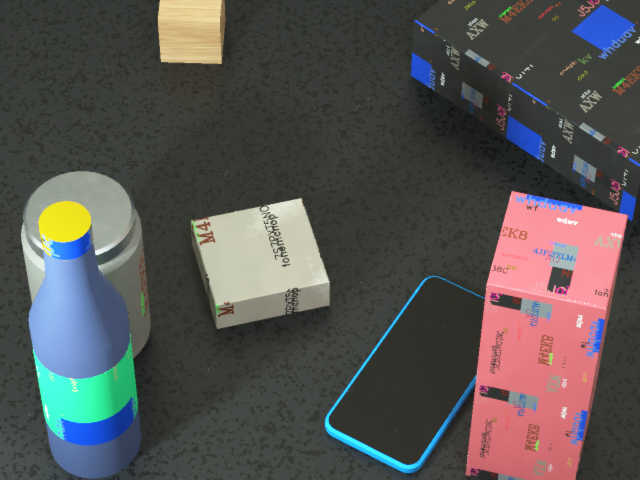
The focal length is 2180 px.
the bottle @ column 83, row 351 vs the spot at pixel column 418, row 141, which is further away the spot at pixel column 418, row 141
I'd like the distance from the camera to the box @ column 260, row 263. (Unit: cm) approx. 148 centimeters
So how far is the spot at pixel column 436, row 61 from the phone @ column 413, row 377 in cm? approx. 26 centimeters
